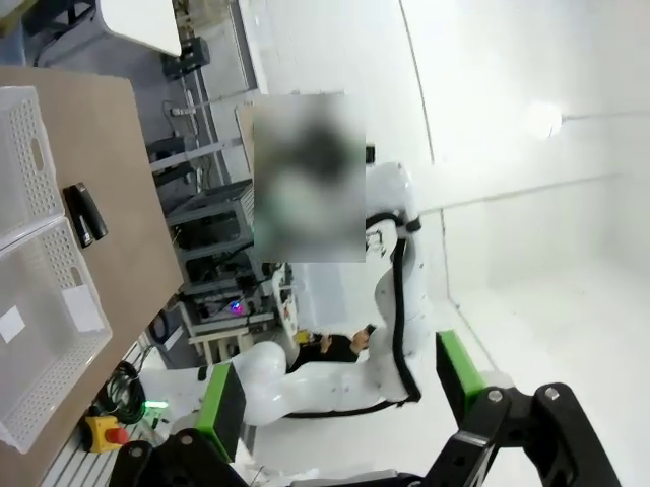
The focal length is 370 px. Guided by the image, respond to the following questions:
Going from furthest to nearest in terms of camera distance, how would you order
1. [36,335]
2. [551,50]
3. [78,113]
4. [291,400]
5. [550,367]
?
1. [551,50]
2. [550,367]
3. [291,400]
4. [78,113]
5. [36,335]

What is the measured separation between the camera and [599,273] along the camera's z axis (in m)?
4.123

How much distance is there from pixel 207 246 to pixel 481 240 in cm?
349.1

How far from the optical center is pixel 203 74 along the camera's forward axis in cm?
353.7

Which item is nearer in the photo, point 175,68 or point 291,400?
point 291,400

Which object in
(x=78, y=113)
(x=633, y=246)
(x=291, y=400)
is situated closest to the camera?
(x=78, y=113)

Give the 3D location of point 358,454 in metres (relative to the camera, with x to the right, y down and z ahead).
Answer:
(0.271, 1.763, 2.833)

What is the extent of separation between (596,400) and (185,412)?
3.355 metres

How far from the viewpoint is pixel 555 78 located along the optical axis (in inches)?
145.02

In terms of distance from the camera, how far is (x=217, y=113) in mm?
3756

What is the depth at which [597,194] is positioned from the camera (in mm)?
4219

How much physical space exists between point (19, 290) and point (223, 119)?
3.752 m

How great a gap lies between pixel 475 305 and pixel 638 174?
2.976m

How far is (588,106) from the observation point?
12.347 feet

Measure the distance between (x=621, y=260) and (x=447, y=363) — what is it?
588.9cm

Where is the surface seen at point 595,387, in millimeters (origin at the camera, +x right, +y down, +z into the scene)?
(2499, 1281, 2602)

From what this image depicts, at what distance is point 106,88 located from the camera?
2.319ft

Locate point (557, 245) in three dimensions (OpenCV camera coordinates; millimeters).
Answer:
(3258, -59, 4517)

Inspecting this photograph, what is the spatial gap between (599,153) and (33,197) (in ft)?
18.644

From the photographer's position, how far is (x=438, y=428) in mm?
2856

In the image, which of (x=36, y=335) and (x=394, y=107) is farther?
(x=394, y=107)

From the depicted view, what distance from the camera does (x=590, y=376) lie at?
273.3 centimetres
